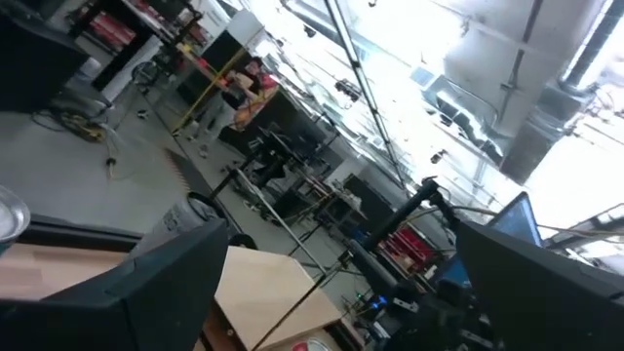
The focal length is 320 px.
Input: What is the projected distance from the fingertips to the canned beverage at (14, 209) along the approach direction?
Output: 5.4 cm from the fingertips.
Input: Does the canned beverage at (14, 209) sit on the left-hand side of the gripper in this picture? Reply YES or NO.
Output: YES.
